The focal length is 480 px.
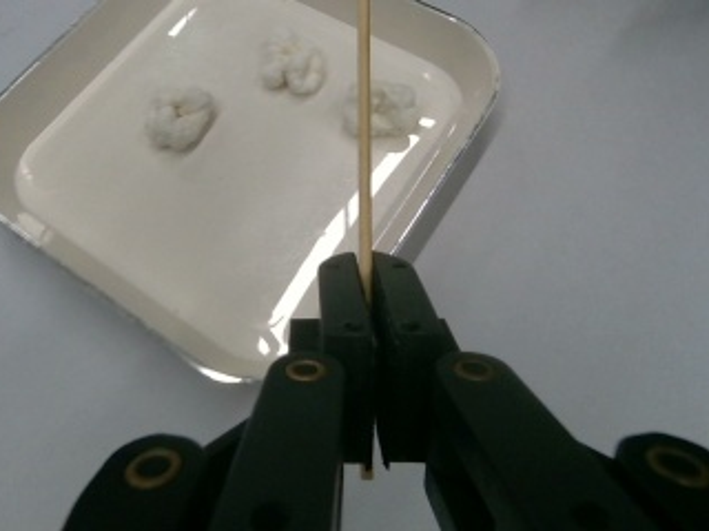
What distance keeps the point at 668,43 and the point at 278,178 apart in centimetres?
16.2

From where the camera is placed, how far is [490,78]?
0.171 metres

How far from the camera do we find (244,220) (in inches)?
6.52

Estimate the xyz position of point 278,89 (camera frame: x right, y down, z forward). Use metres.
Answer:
(-0.030, -0.068, 0.184)

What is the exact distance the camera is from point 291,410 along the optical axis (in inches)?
2.46

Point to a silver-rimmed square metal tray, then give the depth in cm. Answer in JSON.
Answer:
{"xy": [21, 215], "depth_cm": 15.8}

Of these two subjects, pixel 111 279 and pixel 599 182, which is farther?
pixel 599 182

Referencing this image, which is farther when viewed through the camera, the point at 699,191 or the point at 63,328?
the point at 699,191

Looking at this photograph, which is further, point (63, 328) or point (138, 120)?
point (138, 120)

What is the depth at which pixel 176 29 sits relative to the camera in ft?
0.639

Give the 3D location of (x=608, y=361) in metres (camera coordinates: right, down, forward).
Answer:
(0.077, 0.030, 0.154)

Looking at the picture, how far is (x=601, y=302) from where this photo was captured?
161 millimetres

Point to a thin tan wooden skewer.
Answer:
[364,144]

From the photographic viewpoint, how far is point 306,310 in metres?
0.155

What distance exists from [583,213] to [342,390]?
5.37 inches

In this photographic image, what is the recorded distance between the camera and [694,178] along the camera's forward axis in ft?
0.581

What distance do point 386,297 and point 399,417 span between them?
21 millimetres

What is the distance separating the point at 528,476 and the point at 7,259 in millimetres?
179

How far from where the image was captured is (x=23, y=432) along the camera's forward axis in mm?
141
